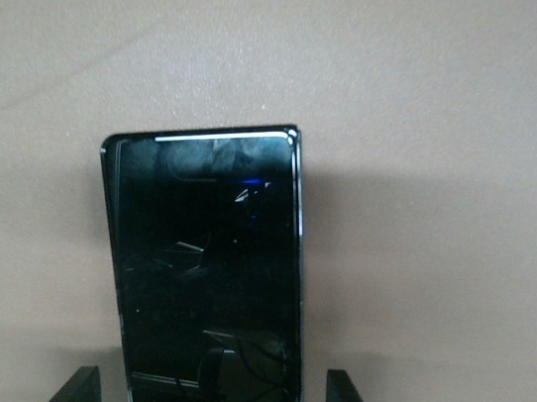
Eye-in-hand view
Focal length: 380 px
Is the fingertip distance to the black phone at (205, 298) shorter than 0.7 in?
No.
